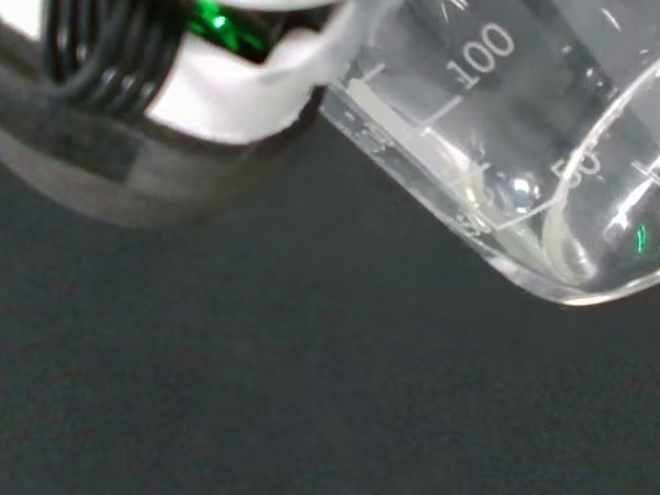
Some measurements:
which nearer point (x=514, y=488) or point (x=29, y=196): point (x=514, y=488)
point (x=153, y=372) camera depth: 9.7 inches
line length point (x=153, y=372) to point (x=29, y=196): 2.5 inches
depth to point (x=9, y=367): 9.9 inches
